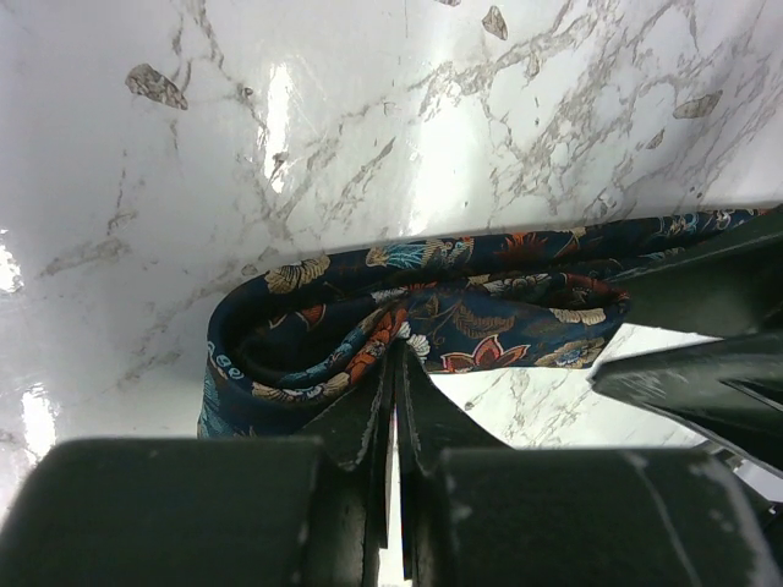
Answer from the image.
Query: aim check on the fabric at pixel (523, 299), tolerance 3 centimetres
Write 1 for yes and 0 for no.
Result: 0
